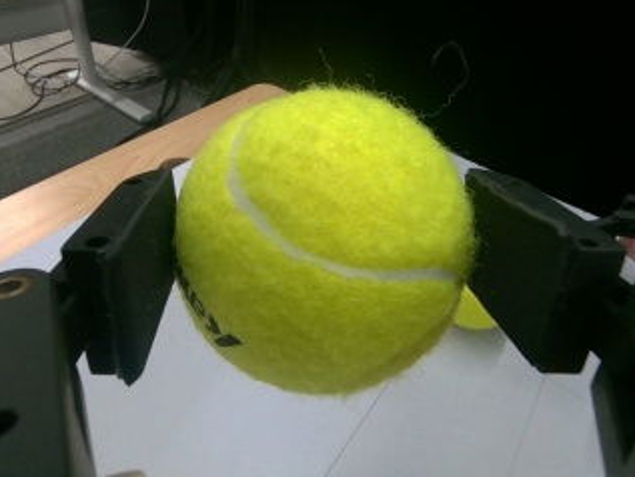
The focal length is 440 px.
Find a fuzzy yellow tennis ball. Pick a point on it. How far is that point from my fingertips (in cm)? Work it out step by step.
Where the fingertips would meet: pixel (309, 217), depth ≈ 10.8 cm
Fuzzy yellow tennis ball: pixel (323, 219), depth ≈ 6.3 cm
Forward = object depth - fingertip depth = 6.3 - 10.8 = -4.5 cm
Right of the fingertips ≈ 0.0 cm
Down from the fingertips ≈ 0.2 cm
Total distance = √(forward² + right² + down²) = √((-4.5)² + 0.0² + 0.2²) = 4.5 cm
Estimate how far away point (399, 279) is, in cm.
6.6
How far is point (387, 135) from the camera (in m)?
0.070
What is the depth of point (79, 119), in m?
1.732
